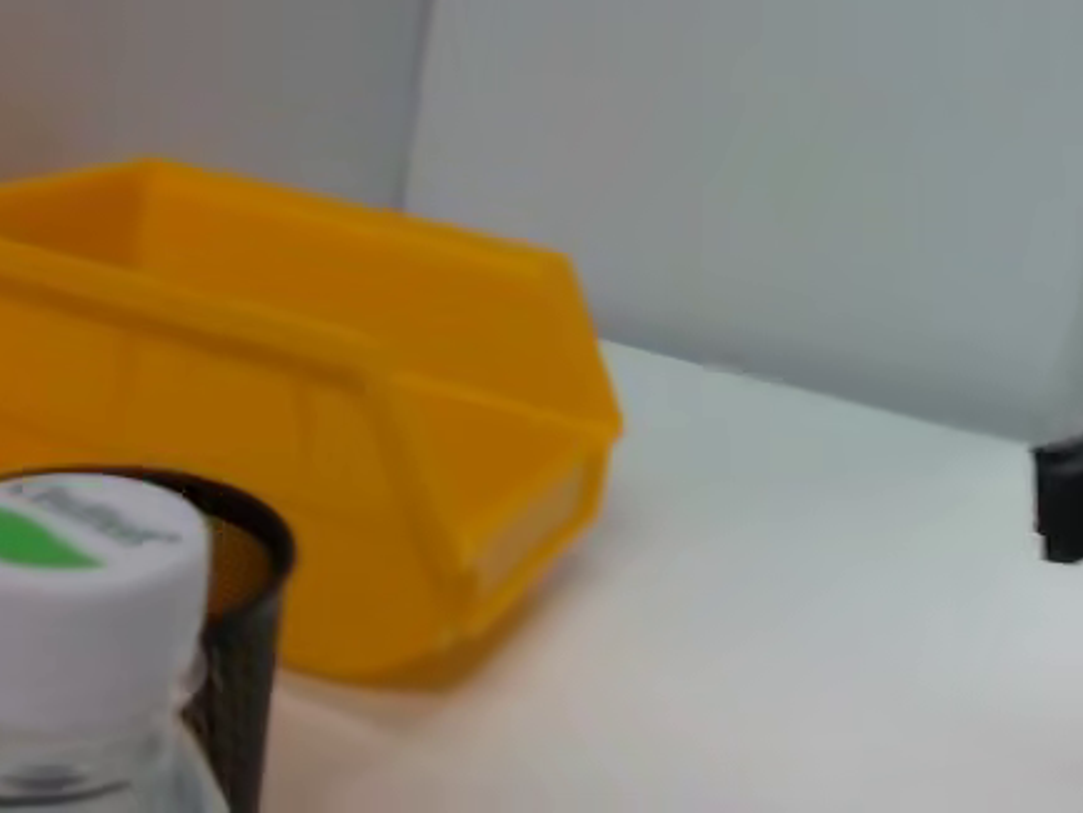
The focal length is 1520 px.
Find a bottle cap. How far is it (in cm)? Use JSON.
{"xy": [53, 561], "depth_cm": 17.3}
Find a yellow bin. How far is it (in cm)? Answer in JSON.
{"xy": [281, 391], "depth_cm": 45.1}
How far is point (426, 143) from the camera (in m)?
0.903
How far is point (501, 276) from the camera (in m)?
0.563
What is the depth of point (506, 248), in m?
0.565
